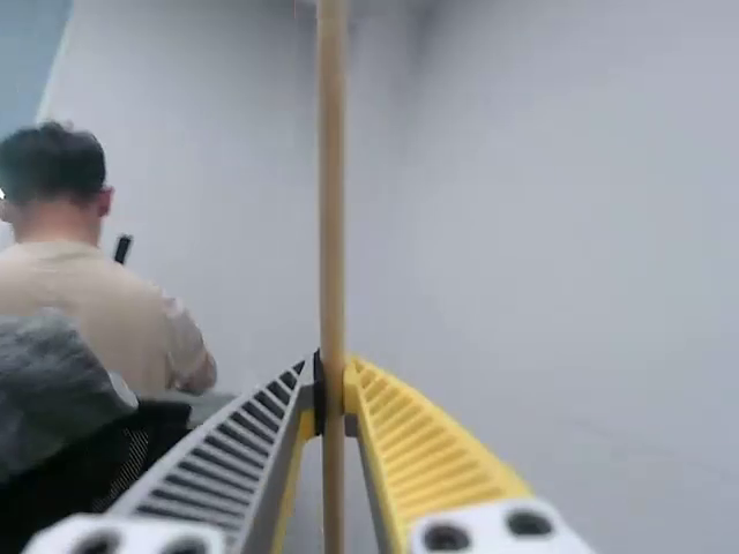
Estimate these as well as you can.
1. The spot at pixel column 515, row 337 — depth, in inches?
Roughly 41.6 in.
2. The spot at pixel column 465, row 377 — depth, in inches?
Roughly 45.8 in.
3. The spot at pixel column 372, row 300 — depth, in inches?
Roughly 62.8 in.
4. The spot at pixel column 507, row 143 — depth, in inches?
Roughly 47.1 in.
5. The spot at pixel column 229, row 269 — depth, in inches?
Roughly 67.1 in.
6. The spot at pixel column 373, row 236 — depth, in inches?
Roughly 63.4 in.
